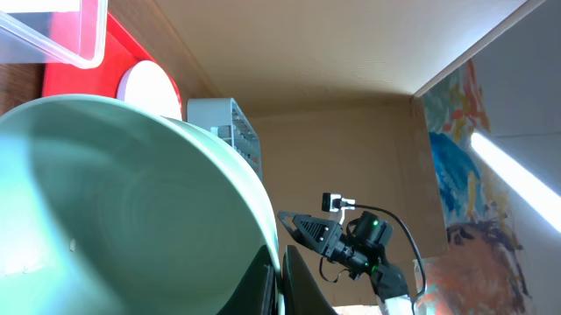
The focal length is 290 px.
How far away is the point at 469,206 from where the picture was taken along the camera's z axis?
6.574 feet

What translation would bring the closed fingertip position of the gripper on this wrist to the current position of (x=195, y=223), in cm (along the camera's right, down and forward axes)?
(-4.3, 0.0, 5.2)

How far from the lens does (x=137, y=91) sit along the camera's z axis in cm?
41.9

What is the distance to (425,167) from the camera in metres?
1.123

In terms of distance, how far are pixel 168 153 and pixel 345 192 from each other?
1063 millimetres

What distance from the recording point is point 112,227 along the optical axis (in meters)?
0.148

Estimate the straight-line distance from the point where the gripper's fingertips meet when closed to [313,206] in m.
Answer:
1.068

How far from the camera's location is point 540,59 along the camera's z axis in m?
1.892

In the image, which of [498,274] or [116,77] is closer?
[116,77]

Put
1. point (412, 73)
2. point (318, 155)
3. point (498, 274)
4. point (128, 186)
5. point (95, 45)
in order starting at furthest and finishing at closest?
point (498, 274), point (318, 155), point (412, 73), point (95, 45), point (128, 186)

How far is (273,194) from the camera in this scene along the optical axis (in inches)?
45.89

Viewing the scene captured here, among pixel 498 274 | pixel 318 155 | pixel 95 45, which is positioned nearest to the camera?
pixel 95 45

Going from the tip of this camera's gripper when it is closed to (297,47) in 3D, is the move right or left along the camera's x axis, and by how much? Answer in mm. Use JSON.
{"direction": "right", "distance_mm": 44}

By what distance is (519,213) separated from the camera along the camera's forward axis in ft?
6.194

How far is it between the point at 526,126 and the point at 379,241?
2.034 m

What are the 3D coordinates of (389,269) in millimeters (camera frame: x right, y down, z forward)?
(213, 218, 553)

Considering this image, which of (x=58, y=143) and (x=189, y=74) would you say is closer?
(x=58, y=143)

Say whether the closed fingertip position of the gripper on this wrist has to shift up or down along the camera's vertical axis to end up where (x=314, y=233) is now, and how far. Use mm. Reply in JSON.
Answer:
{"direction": "down", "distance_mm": 106}

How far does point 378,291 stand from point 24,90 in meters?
0.614

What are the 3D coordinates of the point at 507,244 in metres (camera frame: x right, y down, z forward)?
(1.535, 0.583, 1.901)

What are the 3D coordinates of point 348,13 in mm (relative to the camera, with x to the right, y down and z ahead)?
(147, -317, 617)

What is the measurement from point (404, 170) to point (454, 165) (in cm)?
120.6

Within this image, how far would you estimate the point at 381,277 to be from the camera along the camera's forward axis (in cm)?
55.1

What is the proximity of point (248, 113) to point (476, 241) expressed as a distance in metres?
1.876

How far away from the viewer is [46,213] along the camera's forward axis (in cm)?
12.9

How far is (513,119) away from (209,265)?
2473 millimetres

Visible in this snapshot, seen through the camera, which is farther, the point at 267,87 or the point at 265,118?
the point at 265,118
